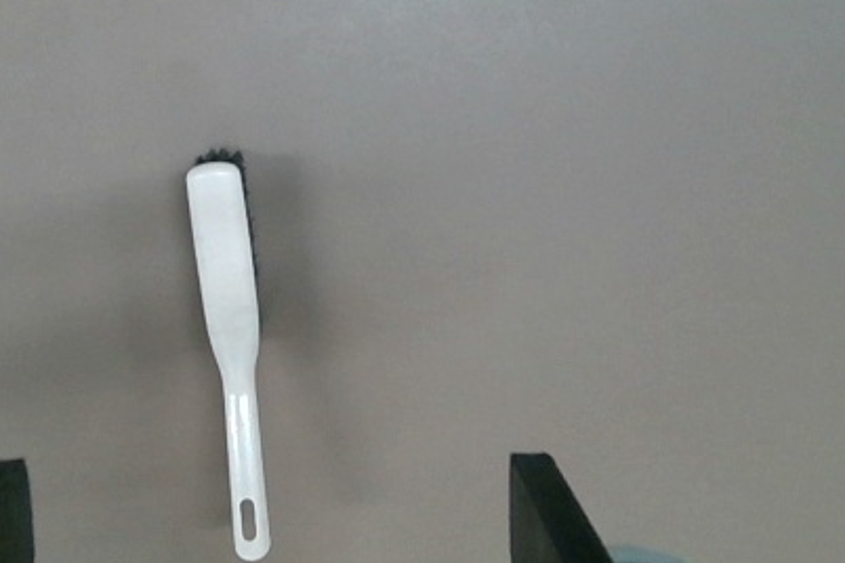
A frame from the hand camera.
1. Estimate how far the brush handle @ [242, 402] sits to the left or right of the gripper tips.
It's 44 millimeters to the left.
2. Give the along-axis distance from the fingertip plane to the brush handle @ [242, 402].
400 millimeters along the approach axis.
